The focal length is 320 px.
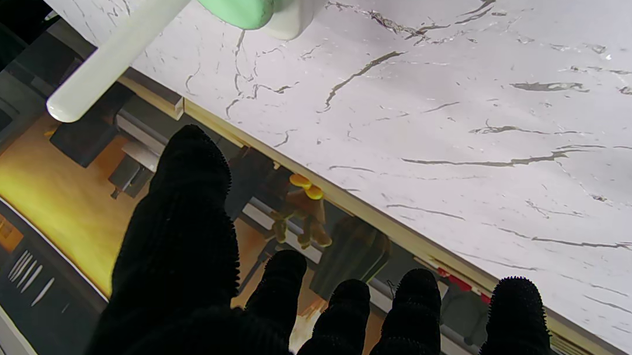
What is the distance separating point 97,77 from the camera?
0.111 meters

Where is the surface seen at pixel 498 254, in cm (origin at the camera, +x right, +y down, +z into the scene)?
(17.6, 7.4, 30.2)

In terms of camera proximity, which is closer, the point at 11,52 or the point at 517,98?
the point at 517,98

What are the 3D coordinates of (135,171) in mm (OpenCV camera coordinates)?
(-484, -15, 862)

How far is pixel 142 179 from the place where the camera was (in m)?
0.849

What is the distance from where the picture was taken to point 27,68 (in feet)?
3.645

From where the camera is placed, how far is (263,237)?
731 millimetres

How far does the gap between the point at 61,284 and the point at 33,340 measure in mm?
146

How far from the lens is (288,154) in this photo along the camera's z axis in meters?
0.490

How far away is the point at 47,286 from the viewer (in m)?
0.815

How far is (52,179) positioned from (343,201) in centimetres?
84.0

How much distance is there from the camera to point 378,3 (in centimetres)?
14.9

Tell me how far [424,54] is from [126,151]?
929 mm

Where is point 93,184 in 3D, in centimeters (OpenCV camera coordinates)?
(-60.9, 2.1, 87.8)

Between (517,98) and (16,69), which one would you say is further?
(16,69)

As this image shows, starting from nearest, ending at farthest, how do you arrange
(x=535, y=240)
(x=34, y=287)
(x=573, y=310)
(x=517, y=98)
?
(x=517, y=98), (x=535, y=240), (x=573, y=310), (x=34, y=287)

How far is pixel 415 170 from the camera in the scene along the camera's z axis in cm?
26.8

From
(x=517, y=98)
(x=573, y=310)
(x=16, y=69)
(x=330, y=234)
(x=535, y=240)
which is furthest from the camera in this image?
(x=16, y=69)

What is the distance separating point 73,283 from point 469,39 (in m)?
1.006

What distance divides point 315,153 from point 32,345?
91.2cm

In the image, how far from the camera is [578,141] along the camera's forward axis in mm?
140

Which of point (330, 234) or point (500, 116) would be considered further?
point (330, 234)

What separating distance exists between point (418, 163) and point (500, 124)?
0.093 m
